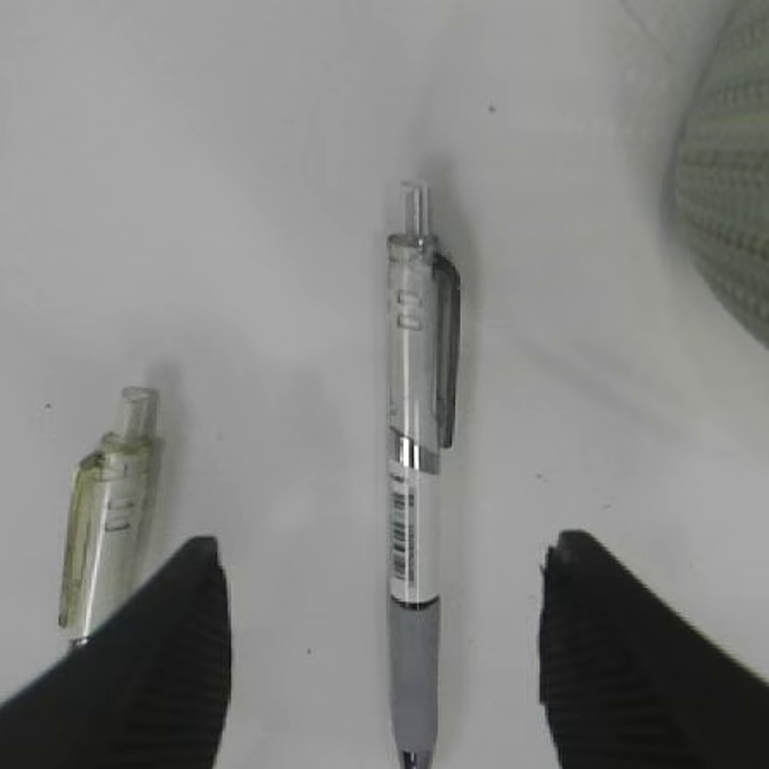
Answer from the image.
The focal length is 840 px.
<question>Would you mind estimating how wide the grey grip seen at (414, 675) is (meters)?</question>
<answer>0.011 m</answer>
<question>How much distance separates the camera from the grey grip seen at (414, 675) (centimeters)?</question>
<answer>20.0 cm</answer>
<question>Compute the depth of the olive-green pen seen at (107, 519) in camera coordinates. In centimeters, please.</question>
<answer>18.4 cm</answer>
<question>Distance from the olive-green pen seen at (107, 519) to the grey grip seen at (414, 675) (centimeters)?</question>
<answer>7.9 cm</answer>
